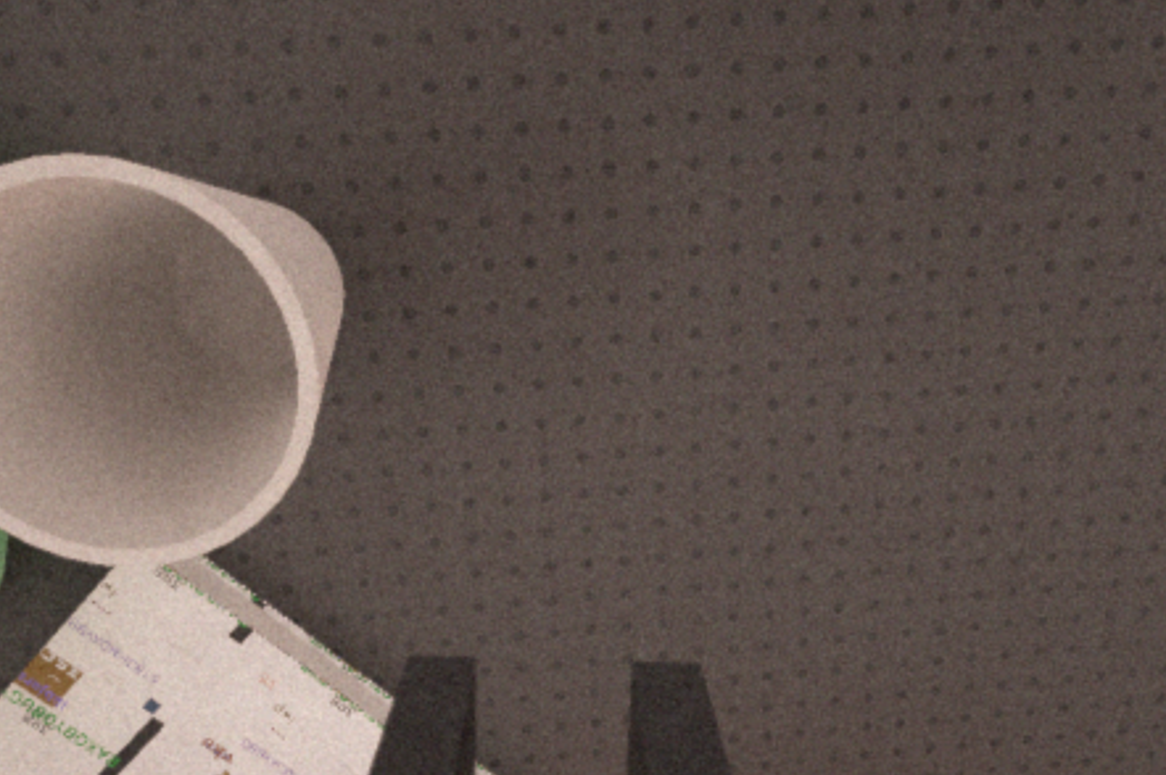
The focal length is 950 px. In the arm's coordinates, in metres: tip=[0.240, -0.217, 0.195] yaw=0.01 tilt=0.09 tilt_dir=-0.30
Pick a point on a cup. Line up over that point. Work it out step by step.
Cup: at (112, 354)
Where the gripper would land: (504, 370)
Error right in the image ≈ -0.087 m
Error up in the image ≈ 0.012 m
Image right, in the arm's axes = (cos(yaw), sin(yaw)) = (cos(0.01), sin(0.01)) = (1.000, 0.010)
Image up, in the arm's axes = (-sin(yaw), cos(yaw)) = (-0.010, 1.000)
Move = error right × image right + error up × image up = -0.087 × (1.000, 0.010) + 0.012 × (-0.010, 1.000) = (-0.087, 0.011) m
Target = tip + move = (0.240, -0.217) + (-0.087, 0.011) = (0.153, -0.206) m
Distance to move = √((-0.087)² + 0.011²) = 0.088 m
Lined up to begin with (within 0.02 m)? 0.088 ≥ 0.02, so no
